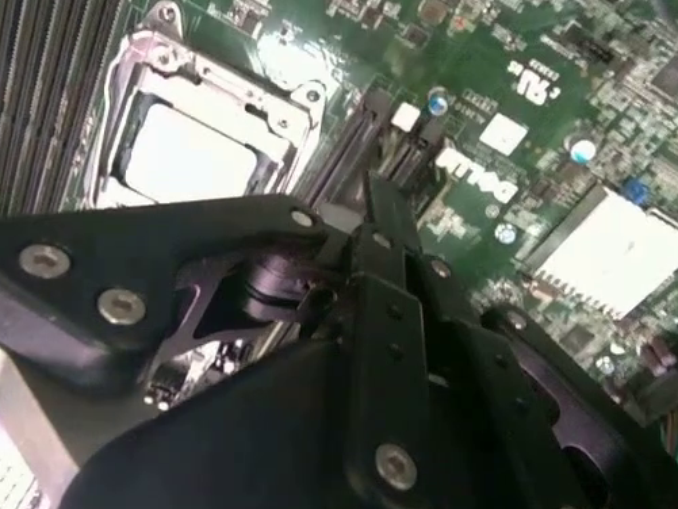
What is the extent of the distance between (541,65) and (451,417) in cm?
13.6

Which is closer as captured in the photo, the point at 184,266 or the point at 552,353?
the point at 184,266

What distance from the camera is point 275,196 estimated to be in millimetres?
121

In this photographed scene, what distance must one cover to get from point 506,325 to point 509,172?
0.317 feet

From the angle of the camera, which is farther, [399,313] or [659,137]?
[659,137]

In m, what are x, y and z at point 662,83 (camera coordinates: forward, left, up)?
(0.177, -0.109, 0.058)

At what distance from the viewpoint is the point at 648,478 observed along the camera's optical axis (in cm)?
9.0

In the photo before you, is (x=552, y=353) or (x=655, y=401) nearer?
(x=552, y=353)

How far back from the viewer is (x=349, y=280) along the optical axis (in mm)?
108

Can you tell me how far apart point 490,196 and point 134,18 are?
0.14m

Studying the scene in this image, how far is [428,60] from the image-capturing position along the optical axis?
180 millimetres

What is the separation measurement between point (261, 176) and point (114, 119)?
0.192ft

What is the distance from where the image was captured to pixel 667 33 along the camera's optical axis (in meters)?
0.17

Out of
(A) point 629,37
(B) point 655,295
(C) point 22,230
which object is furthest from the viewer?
(B) point 655,295

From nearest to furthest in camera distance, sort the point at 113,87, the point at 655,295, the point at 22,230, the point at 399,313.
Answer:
the point at 22,230 → the point at 399,313 → the point at 113,87 → the point at 655,295

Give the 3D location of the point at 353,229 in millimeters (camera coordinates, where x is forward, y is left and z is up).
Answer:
(134, -4, 6)

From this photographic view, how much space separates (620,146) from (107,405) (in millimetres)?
188

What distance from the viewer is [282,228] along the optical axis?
11.4 cm

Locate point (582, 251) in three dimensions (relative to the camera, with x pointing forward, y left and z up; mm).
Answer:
(205, -94, 1)

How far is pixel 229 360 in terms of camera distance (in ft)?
0.84

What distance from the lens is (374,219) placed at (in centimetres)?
13.7

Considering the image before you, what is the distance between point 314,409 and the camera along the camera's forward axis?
78mm

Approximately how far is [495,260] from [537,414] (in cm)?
14.1
